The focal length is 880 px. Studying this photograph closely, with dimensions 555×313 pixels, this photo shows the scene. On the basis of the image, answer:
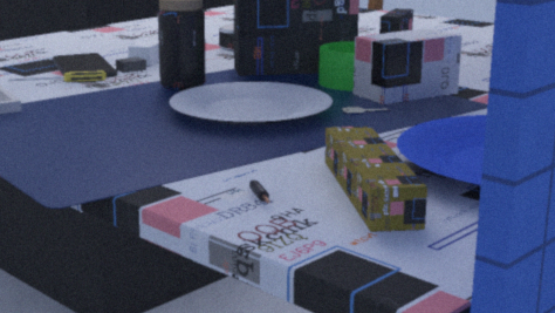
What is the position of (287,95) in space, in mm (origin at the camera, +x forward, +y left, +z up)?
(1111, -12, 76)

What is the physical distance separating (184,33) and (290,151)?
30.7cm

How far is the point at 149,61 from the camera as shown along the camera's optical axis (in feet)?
4.33

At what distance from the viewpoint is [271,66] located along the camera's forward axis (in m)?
1.26

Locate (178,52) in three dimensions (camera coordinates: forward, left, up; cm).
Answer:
(115.0, 12.9, 13.7)

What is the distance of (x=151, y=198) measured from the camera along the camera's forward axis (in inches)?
30.79

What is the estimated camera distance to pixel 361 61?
112.8 cm

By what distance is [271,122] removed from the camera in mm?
1011

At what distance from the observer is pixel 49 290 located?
2.52m

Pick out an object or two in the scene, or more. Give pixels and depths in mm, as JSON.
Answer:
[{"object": "screwdriver", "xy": [73, 76], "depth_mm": 1213}, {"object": "jar", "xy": [182, 42], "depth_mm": 1147}]

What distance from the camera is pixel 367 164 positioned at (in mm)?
763

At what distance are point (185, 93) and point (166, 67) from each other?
0.08 m

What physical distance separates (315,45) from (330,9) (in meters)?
0.05

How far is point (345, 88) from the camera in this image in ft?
3.85
